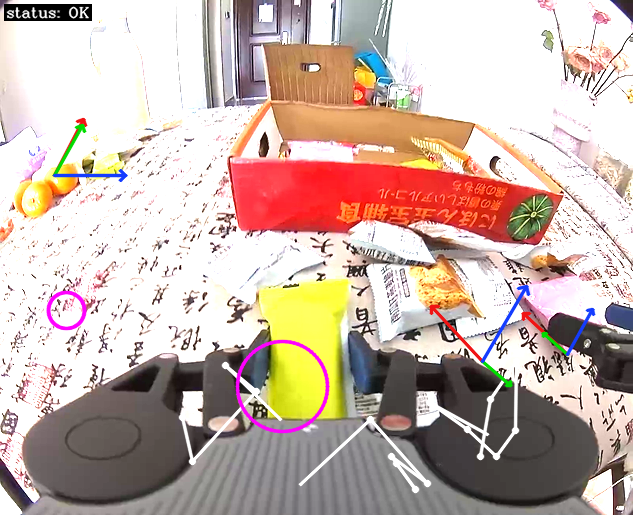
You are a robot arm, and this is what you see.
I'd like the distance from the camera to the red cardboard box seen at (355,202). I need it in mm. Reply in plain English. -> Looks like 231 millimetres.
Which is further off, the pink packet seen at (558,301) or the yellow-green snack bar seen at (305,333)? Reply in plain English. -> That's the pink packet.
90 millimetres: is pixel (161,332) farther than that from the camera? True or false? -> True.
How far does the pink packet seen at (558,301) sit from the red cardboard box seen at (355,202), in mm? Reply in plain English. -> It's about 188 millimetres.
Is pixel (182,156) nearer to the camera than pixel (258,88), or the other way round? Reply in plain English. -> Pixel (182,156), it seems.
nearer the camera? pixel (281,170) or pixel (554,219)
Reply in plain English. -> Pixel (281,170) is nearer.
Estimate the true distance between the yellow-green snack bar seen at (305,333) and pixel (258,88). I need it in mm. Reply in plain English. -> Around 4745 millimetres.
